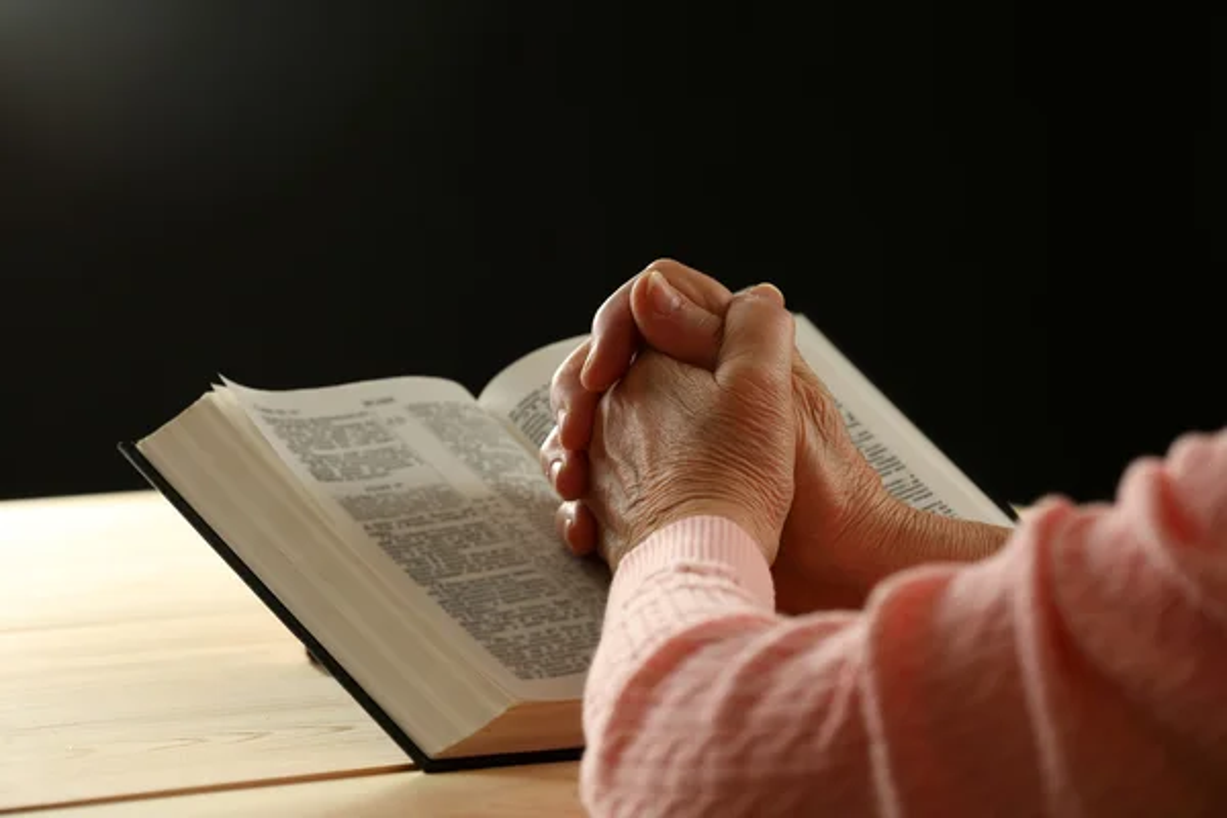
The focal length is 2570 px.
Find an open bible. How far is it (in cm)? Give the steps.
Position in the image: (446, 538)
Edge pixels: (207, 538), (1011, 520)
Size in the image = sqrt((1011 - 207)^2 + (538 - 520)^2) = 804 px
Physical size: about 29.1 cm
Depth = focal length * physical size / size in the image = 2570 * 29.1 / 804 = 93.0 cm
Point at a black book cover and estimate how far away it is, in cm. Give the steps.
Position in the image: (320, 647)
Edge pixels: (119, 446), (512, 765)
Size in the image = sqrt((512 - 119)^2 + (765 - 446)^2) = 506 px
Physical size: about 16.5 cm
Depth = focal length * physical size / size in the image = 2570 * 16.5 / 506 = 83.8 cm
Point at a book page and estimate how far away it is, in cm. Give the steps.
Position in the image: (448, 518)
Edge pixels: (228, 383), (592, 653)
Size in the image = sqrt((592 - 228)^2 + (653 - 383)^2) = 453 px
Physical size: about 17.0 cm
Depth = focal length * physical size / size in the image = 2570 * 17.0 / 453 = 96.4 cm
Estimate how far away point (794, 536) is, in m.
0.977
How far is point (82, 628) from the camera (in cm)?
96.0
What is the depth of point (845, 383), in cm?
112.5
